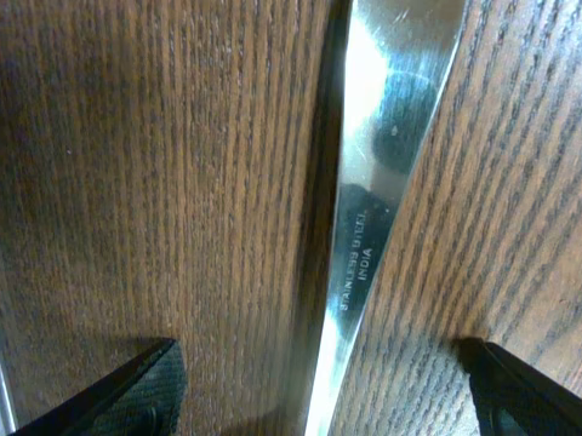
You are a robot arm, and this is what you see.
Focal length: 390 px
the shiny metal utensil seen at (x=403, y=30) distance from fingertips ... 7.3 centimeters
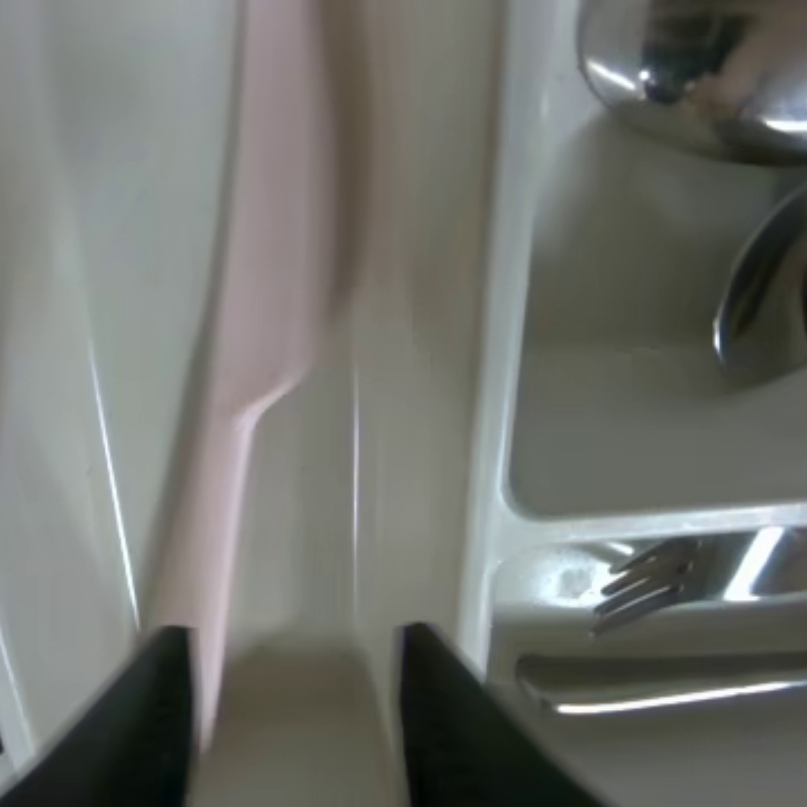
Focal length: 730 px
the shiny metal utensil seen at (x=772, y=81) distance from fingertips ... 13.3 centimeters
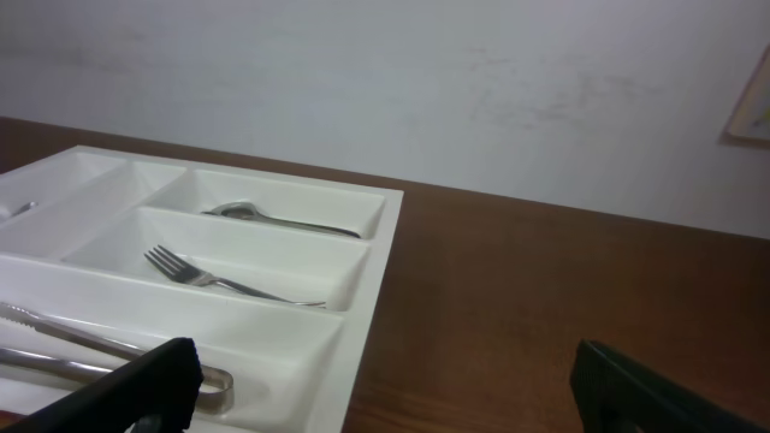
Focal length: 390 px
the shiny metal utensil seen at (x=175, y=268) distance from fingertips ... 34.8 centimeters
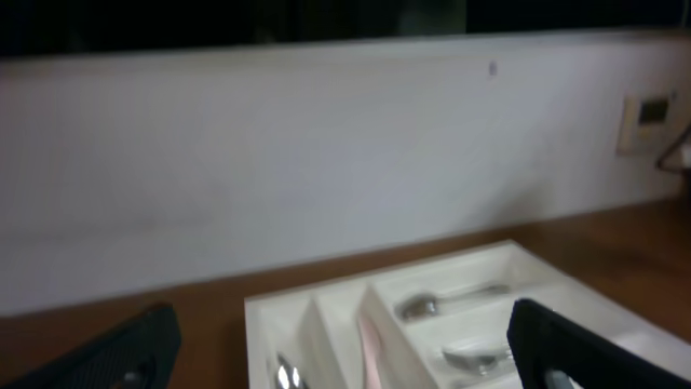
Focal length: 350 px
the shiny metal utensil seen at (x=418, y=307) distance from fingertips ... 44.5 centimeters
